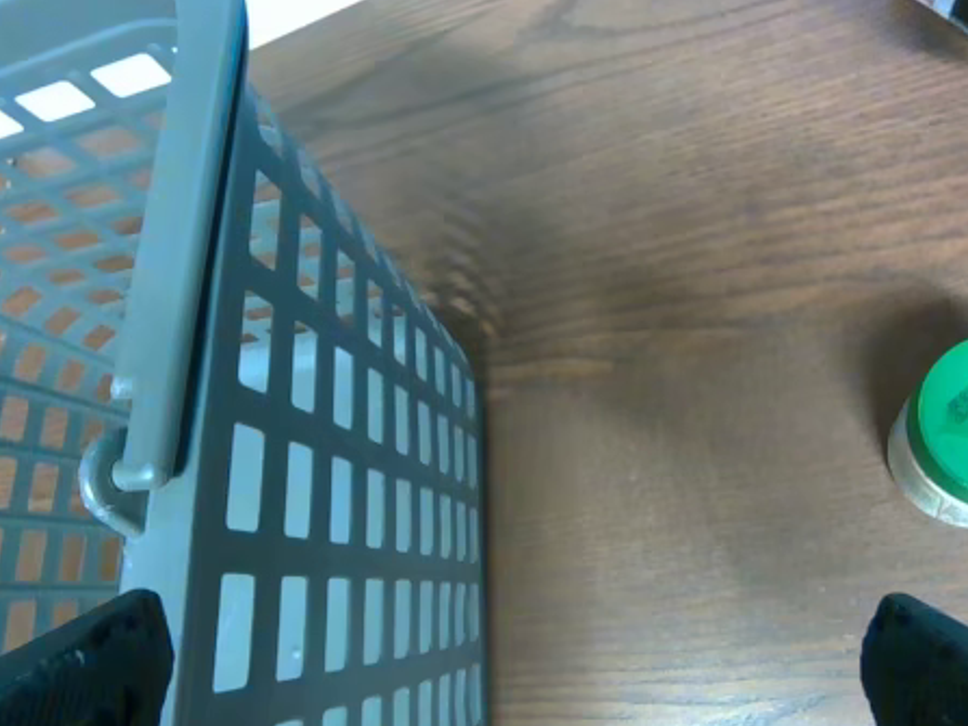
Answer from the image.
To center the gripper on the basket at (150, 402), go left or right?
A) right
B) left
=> B
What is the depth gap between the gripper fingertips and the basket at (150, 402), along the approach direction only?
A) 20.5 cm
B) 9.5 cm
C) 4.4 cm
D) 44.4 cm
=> C
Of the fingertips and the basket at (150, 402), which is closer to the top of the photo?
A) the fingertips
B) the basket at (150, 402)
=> B
